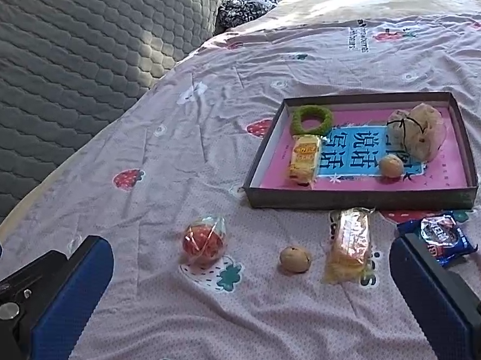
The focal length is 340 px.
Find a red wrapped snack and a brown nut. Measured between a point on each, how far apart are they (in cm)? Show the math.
Red wrapped snack: pixel (204, 242), depth ≈ 35.3 cm
Brown nut: pixel (295, 259), depth ≈ 33.3 cm
Difference in the image plane ≈ 9.9 cm
Depth difference = 35.3 − 33.3 = 2.0 cm
Straight-line distance = √(difference in the image plane² + depth difference²) = √(9.9² + 2.0²) = 10.1 cm
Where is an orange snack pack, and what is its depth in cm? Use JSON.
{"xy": [351, 242], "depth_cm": 32.7}
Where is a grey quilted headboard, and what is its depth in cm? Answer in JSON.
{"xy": [12, 44], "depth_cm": 59.3}
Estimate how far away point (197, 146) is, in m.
0.605
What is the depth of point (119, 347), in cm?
28.9
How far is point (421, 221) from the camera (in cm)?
32.5
